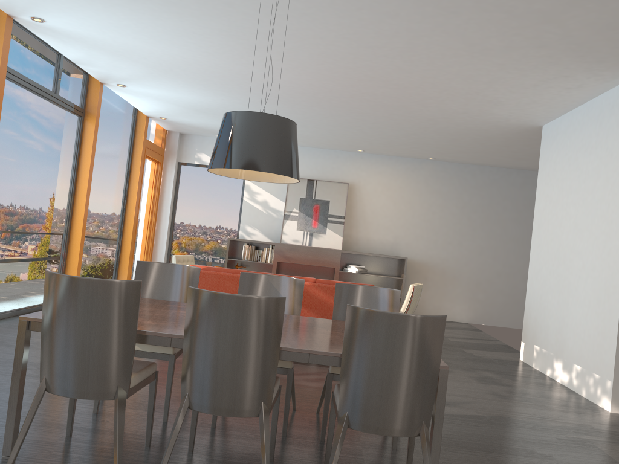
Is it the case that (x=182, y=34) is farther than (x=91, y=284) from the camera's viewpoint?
Yes

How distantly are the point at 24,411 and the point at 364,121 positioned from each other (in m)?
6.09

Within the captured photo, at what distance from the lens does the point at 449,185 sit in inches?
421

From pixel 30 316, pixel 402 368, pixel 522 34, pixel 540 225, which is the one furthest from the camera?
pixel 540 225

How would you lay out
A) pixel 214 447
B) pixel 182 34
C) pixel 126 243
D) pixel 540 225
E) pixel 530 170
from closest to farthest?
pixel 214 447, pixel 182 34, pixel 540 225, pixel 126 243, pixel 530 170

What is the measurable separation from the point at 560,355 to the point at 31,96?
22.0 feet

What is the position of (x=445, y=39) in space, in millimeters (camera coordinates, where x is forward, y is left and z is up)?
(4719, -1195, 1654)

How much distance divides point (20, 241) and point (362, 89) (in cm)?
443

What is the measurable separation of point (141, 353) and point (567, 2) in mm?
3808

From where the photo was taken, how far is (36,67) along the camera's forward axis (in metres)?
6.23

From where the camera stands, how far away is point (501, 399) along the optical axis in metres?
4.94

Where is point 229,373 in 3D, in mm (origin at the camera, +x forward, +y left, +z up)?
(2477, 370, -677)

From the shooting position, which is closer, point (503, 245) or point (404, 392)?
point (404, 392)

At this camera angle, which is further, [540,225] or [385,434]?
[540,225]

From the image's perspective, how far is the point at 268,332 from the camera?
8.21ft

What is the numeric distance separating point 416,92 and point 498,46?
164 centimetres

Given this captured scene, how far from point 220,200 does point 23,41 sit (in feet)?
17.6

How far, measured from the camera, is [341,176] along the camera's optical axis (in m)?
10.8

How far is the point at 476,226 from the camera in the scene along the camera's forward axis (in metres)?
10.7

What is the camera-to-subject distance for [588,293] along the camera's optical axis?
18.1 feet

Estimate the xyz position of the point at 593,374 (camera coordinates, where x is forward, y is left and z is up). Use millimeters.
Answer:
(5246, -2777, -1445)

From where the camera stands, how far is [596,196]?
5.56 meters

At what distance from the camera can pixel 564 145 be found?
6.48m
